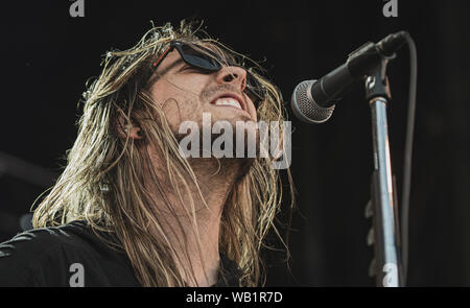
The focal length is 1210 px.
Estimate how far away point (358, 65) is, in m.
1.335
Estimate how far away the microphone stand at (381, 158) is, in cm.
125.2
